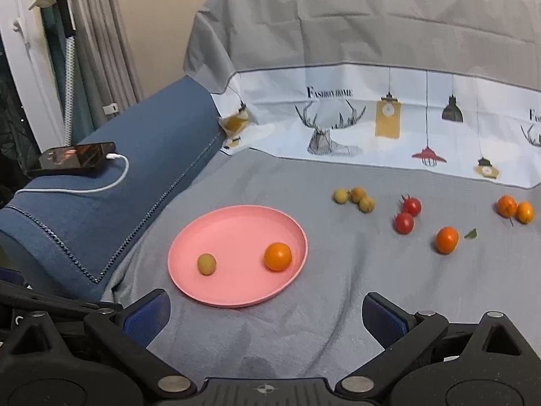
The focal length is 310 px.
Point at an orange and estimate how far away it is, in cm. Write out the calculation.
Location: (278, 257)
Edges: (263, 257), (293, 257)
Apparent span = 293 − 263 = 30 px
Actual span ≈ 4.0 cm
Depth = focal length × actual span / apparent span = 310 × 4.0 / 30 = 41.3 cm
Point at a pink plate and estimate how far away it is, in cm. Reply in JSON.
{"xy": [191, 292], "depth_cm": 40.0}
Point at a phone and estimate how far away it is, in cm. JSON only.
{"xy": [72, 158], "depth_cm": 42.1}
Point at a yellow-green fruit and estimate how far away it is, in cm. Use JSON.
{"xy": [206, 263], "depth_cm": 42.7}
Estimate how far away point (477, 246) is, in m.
0.406
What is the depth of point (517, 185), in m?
0.494
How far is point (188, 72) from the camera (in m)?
0.801
